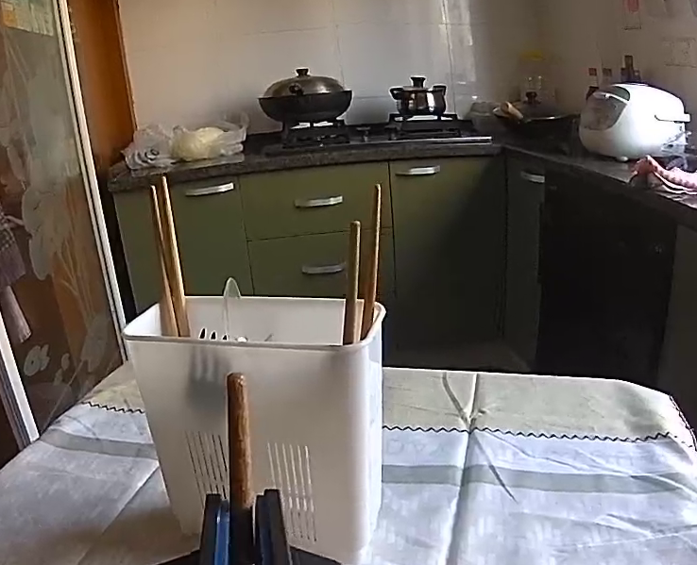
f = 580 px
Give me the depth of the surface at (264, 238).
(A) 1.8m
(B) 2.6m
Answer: (A)
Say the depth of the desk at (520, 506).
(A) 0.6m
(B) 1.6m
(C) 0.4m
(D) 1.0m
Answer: (C)
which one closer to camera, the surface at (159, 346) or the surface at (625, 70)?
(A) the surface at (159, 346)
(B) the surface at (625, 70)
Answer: (A)
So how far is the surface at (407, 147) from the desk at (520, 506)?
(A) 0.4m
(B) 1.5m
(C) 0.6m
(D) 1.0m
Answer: (B)
